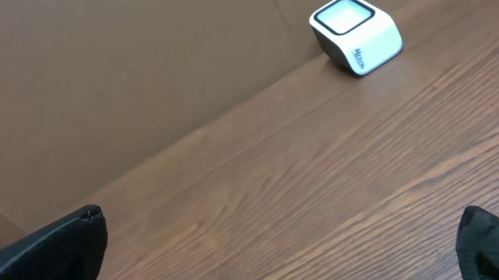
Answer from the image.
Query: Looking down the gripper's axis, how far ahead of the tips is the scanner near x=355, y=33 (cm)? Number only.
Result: 41.0
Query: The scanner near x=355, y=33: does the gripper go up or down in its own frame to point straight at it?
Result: down
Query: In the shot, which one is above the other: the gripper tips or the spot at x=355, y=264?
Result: the gripper tips
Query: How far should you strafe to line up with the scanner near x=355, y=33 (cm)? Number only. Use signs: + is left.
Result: -11.3
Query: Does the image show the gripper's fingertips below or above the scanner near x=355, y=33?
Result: below
